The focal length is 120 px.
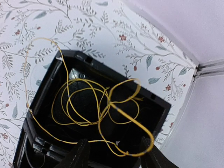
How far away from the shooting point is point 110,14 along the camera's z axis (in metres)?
0.22

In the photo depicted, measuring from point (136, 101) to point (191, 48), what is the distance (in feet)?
0.73

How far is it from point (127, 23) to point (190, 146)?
31.4 cm

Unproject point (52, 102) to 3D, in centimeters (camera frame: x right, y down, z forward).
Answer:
(-10.0, 3.3, 18.3)

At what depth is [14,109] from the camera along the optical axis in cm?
17.0

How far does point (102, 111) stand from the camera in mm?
202

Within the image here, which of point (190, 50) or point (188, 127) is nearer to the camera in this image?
point (188, 127)

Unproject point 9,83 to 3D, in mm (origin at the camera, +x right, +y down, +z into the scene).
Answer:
(-197, 0, 171)

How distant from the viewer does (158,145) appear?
0.23 meters

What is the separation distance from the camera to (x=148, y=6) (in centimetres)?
23.7

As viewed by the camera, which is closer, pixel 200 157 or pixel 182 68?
pixel 200 157

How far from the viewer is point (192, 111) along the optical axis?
0.27m

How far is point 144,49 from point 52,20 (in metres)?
0.20

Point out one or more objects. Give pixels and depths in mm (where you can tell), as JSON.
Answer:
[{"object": "separate yellow cable", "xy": [98, 105]}, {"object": "black bin", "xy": [105, 68], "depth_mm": 140}]

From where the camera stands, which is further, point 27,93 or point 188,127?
point 188,127

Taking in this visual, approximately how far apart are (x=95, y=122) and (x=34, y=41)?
7.43 inches

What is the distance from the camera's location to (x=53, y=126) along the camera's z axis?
0.18 metres

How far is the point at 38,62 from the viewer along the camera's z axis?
0.19 metres
